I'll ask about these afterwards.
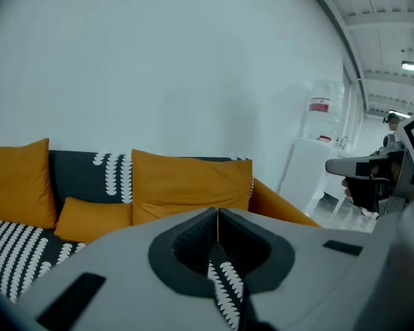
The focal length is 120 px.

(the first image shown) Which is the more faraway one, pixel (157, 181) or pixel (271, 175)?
pixel (271, 175)
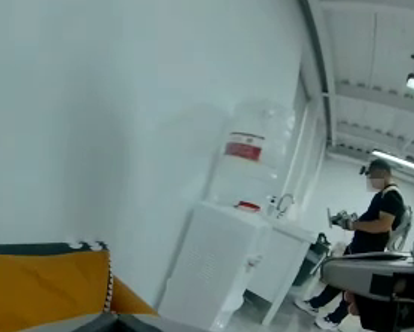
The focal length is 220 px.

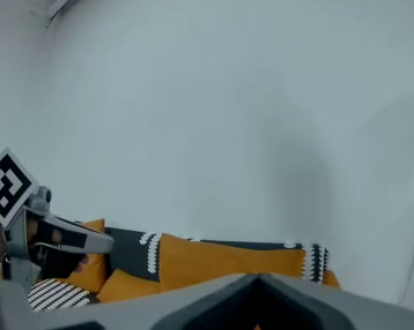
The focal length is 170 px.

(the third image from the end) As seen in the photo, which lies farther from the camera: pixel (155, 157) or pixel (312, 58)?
pixel (312, 58)
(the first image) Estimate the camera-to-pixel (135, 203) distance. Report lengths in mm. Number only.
417
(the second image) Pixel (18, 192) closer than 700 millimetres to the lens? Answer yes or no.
Yes
